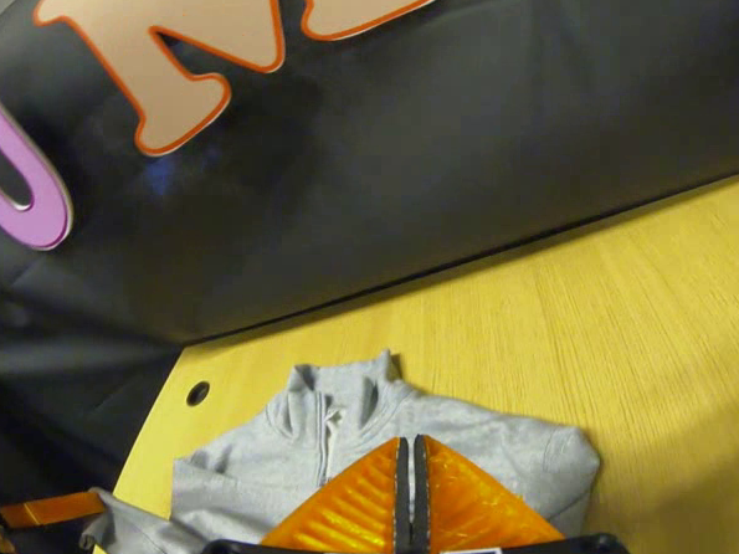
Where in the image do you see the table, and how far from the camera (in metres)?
(724, 376), 0.213 m
